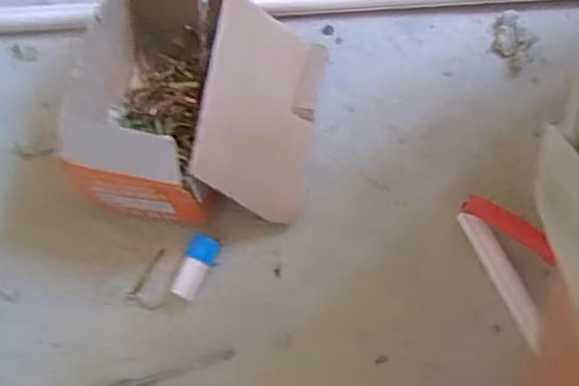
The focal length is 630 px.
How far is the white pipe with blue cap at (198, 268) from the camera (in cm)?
50.6
